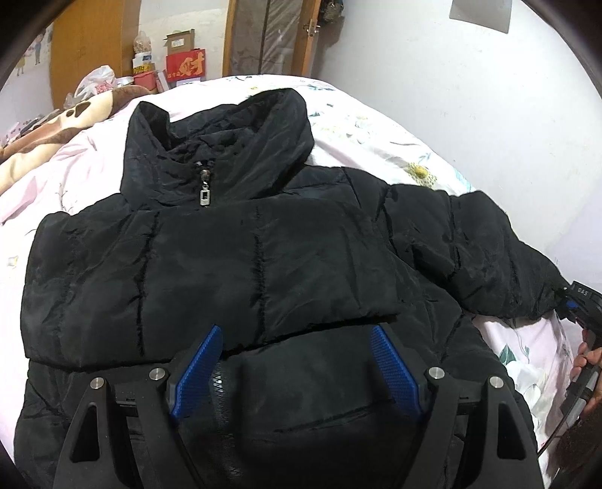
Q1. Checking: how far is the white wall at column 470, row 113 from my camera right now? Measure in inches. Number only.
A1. 27.2

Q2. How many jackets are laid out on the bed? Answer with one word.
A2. One

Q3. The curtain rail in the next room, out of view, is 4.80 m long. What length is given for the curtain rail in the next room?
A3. 4.80 m

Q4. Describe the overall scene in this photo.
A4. A black padded jacket with a high collar lies on a bed covered in pale, flower-patterned bedding. Two black gripper jaws with blue ridged pads are in the foreground, and a hand holds a black device at the right edge. Boxes and other household items are piled near a wooden door frame in the background.

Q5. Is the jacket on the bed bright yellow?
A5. No, the jacket is black.

